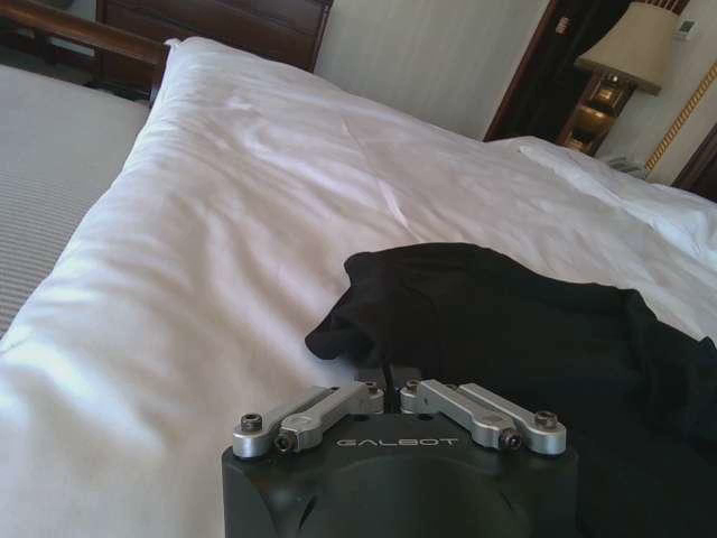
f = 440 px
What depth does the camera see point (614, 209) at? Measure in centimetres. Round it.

It's 112 centimetres away.

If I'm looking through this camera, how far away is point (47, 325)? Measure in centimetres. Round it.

Its depth is about 24 centimetres.

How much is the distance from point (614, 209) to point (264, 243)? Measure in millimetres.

Looks like 1047 millimetres.

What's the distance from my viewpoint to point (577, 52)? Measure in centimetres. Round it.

Looks like 324 centimetres.

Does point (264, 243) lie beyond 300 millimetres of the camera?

Yes

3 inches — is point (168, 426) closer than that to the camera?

No

